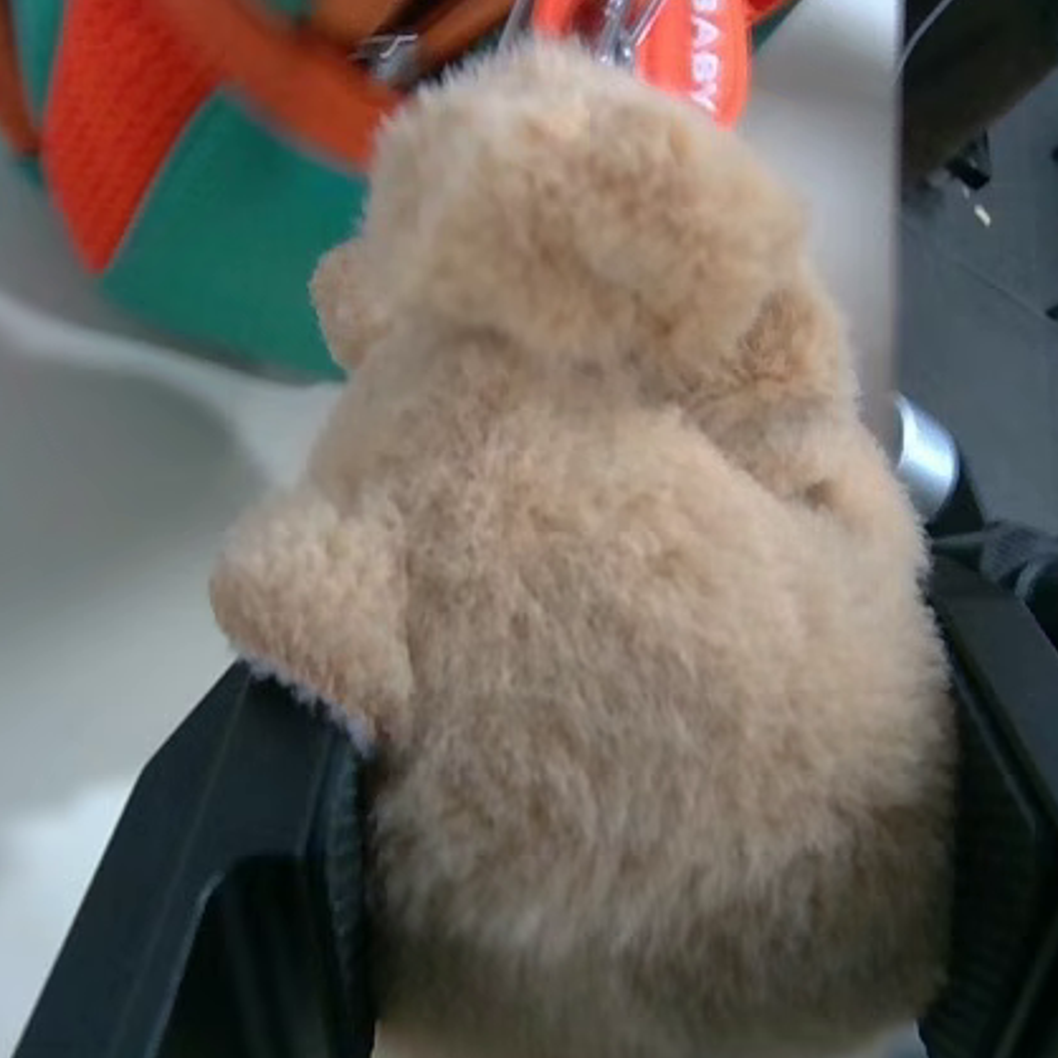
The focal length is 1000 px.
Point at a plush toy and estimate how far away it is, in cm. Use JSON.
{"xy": [591, 565], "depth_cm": 6.9}
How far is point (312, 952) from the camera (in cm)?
6.4
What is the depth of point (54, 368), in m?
0.188
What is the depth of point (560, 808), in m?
0.066
